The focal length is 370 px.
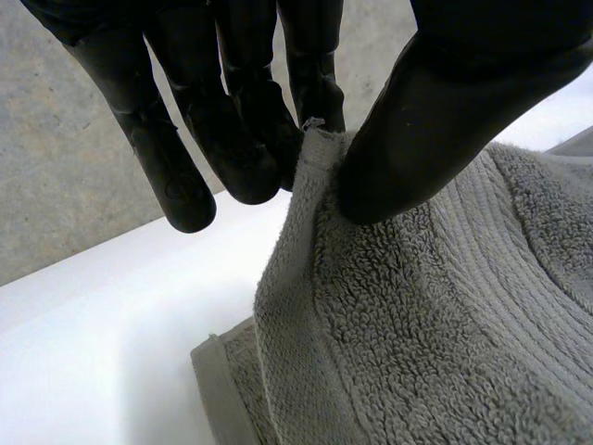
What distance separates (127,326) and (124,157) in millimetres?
290

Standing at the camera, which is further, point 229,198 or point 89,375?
point 229,198

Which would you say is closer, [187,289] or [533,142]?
[187,289]

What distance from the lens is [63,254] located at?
1.602 ft

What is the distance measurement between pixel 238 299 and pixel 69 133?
34.9cm

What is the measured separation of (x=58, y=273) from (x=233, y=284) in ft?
0.909

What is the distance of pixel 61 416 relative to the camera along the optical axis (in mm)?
220

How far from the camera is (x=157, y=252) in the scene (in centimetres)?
41.7

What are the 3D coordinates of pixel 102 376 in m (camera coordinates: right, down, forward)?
(-0.131, 0.102, 0.243)

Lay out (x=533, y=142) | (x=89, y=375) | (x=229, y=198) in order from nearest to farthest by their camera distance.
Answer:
(x=89, y=375), (x=533, y=142), (x=229, y=198)

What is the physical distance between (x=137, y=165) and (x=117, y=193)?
0.048 meters

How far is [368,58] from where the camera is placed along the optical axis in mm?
655

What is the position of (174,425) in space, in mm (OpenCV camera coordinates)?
(-66, 108, 195)

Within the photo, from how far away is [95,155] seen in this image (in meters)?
0.481

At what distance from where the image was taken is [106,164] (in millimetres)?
489

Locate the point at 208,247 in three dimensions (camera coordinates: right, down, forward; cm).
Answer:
(-9.6, 2.3, 39.1)

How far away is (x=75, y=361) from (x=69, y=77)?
35.7 cm

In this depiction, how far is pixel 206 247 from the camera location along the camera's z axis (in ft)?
1.287

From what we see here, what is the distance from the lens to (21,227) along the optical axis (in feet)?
1.506

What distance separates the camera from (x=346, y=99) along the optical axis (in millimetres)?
652

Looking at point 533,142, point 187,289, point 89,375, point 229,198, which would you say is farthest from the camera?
point 229,198

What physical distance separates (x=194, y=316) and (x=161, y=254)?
0.152 metres
